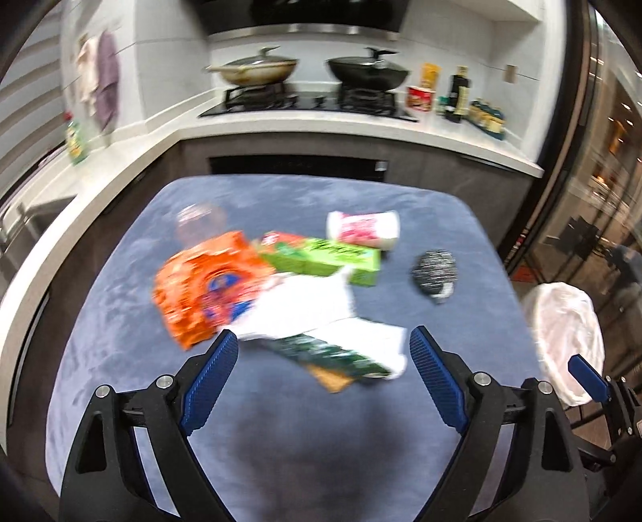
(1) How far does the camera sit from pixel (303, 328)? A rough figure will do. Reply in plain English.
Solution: Seen from the camera, pixel (303, 328) lies at a depth of 19 cm.
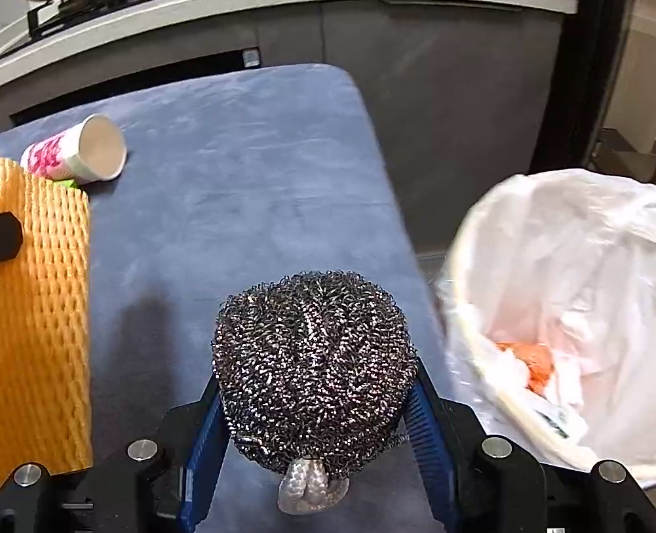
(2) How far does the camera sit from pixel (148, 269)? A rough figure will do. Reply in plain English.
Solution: Seen from the camera, pixel (148, 269) lies at a depth of 25 cm.
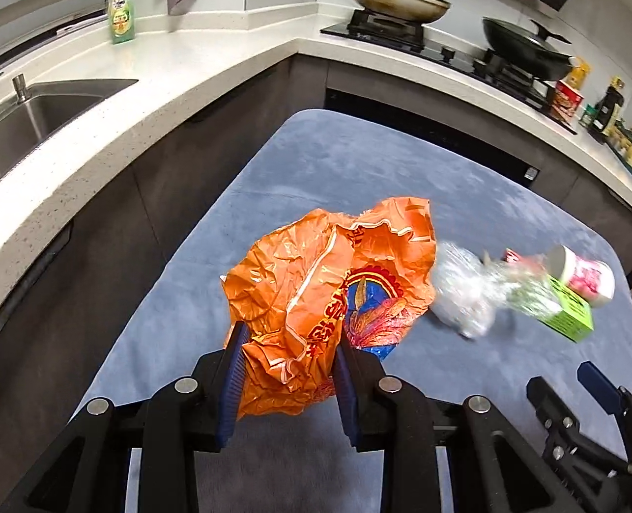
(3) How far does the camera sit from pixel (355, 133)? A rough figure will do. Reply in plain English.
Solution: Seen from the camera, pixel (355, 133) lies at a depth of 40 cm.
